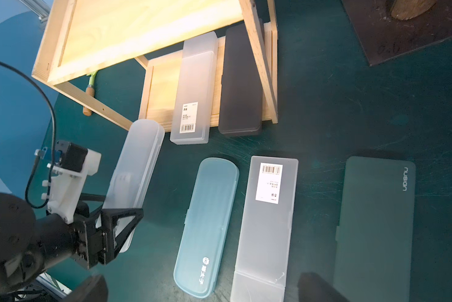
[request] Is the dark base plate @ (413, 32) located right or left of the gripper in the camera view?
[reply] Right.
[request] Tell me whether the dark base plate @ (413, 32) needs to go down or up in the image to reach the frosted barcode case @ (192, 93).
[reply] Down.
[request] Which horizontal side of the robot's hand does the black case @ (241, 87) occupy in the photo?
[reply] Right.
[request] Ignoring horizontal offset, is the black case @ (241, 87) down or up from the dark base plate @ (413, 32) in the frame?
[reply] Down.
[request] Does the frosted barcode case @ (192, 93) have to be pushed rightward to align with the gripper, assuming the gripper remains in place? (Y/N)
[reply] Y.
